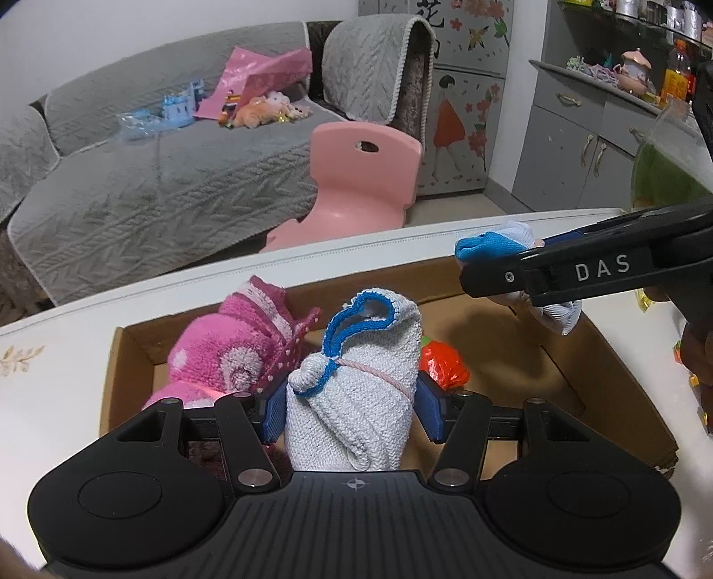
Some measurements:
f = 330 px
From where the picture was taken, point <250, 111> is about 86 cm away.
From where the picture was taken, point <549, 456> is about 6 cm away.
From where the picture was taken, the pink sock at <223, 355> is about 16 cm away.
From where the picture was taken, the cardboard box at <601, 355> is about 19 cm away.
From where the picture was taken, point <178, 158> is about 77 cm away.
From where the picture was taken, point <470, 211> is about 132 cm away.
